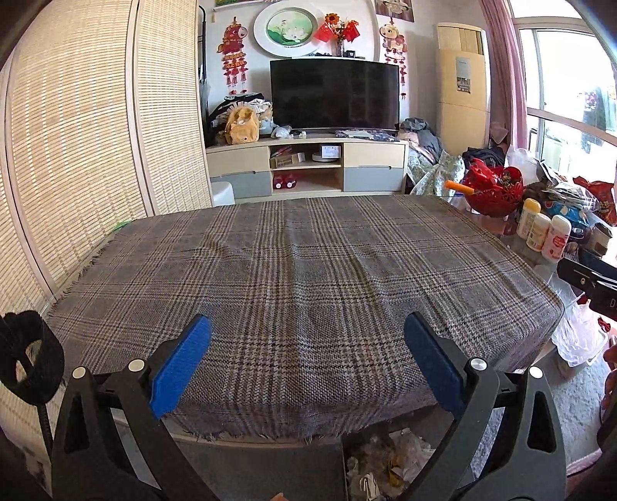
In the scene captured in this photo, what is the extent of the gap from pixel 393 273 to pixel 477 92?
6.474 ft

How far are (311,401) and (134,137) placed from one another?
2.871ft

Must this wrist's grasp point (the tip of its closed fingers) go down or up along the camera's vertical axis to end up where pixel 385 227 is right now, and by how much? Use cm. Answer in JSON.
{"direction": "up", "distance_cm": 7.9}

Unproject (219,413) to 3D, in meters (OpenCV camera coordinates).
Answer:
(-0.093, 0.172, 0.191)

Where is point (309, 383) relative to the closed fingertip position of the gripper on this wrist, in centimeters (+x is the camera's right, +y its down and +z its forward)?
(0.1, 9.6, 7.4)

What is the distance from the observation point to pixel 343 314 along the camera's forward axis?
283 mm

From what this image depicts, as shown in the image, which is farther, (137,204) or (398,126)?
(398,126)

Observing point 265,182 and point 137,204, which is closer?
point 137,204

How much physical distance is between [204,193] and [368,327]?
1.114 m

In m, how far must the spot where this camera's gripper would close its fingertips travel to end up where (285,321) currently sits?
0.157

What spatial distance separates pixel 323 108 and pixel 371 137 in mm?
522

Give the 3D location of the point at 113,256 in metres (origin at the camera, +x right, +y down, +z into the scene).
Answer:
(-0.457, 0.020, 0.418)

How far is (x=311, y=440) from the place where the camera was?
257mm

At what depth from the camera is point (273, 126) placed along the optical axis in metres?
1.640

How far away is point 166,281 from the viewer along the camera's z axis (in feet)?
1.126

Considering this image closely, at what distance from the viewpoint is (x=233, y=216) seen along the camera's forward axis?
21.95 inches

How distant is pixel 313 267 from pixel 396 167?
1484 millimetres

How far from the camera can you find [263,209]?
23.15 inches

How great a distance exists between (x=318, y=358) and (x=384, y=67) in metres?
2.155

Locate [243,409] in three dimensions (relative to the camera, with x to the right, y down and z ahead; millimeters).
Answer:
(-64, 158, 187)

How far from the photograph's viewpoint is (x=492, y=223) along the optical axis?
1.732ft

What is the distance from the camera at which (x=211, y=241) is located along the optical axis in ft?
1.491

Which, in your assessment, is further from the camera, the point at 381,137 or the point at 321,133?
the point at 321,133

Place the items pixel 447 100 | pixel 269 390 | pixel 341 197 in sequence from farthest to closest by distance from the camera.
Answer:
pixel 447 100 → pixel 341 197 → pixel 269 390

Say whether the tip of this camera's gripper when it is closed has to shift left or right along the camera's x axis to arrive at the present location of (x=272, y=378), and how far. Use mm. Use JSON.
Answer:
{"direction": "left", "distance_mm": 36}

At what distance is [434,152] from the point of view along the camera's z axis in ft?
5.341

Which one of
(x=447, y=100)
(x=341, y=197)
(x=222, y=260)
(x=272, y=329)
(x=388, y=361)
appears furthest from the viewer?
(x=447, y=100)
